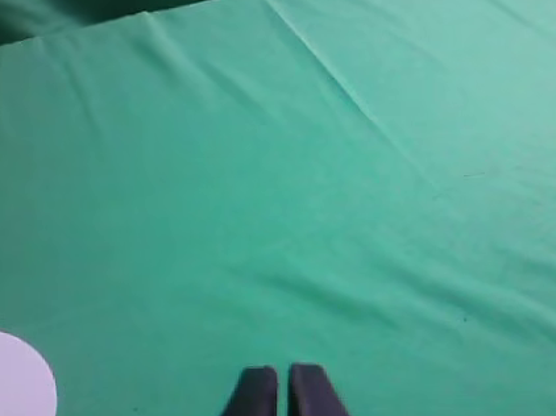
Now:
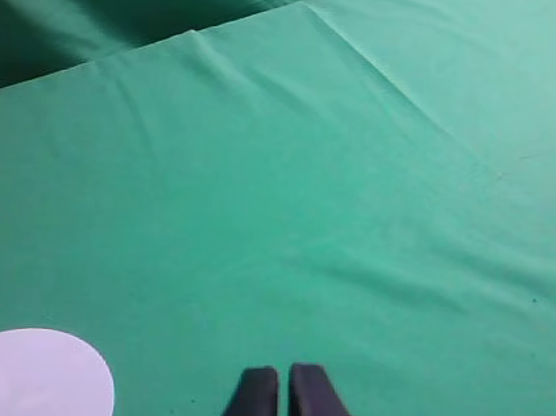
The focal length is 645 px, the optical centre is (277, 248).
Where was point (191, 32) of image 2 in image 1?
[144, 13]
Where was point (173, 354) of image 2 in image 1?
[117, 360]
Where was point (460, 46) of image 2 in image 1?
[411, 54]
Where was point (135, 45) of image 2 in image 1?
[84, 23]
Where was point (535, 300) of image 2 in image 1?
[465, 320]
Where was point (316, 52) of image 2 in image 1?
[271, 47]
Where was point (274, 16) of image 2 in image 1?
[229, 4]
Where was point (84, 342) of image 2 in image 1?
[26, 344]
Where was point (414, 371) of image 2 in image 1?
[350, 386]
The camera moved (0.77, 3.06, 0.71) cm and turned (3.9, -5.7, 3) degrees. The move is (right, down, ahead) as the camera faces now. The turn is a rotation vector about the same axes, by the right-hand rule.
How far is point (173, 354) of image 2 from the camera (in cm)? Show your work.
In image 1: (117, 360)
Lens distortion: small
Without the rotation = (117, 360) rotated by (-3.9, 5.7, -3) degrees = (189, 410)
Shift in y = 410 - 354 = 56 px
Pixels from centre = 410 - 248 = 162 px
Depth = (focal length * move down - pixels from centre * move ahead) / shift = (645 * 3.06 - 162 * 0.71) / 56 = (1973.7 - 115.02) / 56 = 1858.68 / 56 = 33.2 cm
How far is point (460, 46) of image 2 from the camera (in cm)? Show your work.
In image 1: (411, 54)
Lens distortion: small
Without the rotation = (411, 54) rotated by (-3.9, 5.7, -3) degrees = (467, 88)
Shift in y = 88 - 46 = 42 px
Pixels from centre = 88 - 248 = -160 px
Depth = (focal length * move down - pixels from centre * move ahead) / shift = (645 * 3.06 - (-160) * 0.71) / 42 = (1973.7 - (-113.6)) / 42 = 2087.3 / 42 = 49.7 cm
